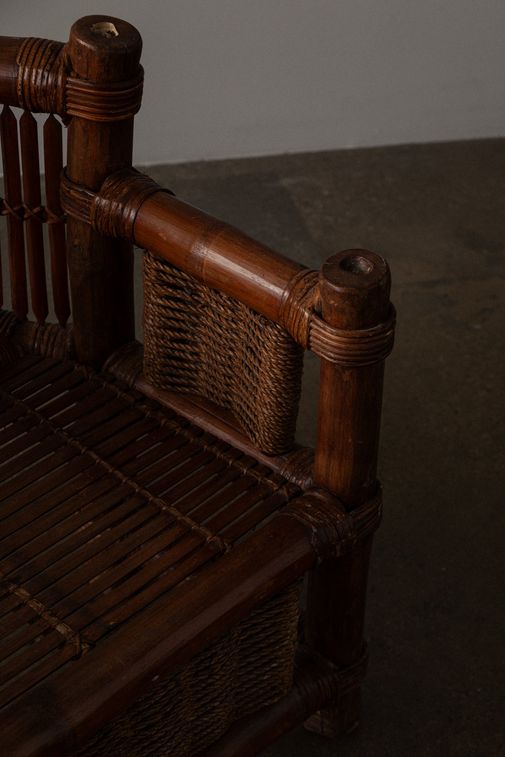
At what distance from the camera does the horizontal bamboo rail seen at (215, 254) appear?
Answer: 1.62 m, roughly.
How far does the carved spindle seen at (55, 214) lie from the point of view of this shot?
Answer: 1.85 m or so.
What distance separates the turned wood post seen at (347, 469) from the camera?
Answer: 1.61 m, roughly.
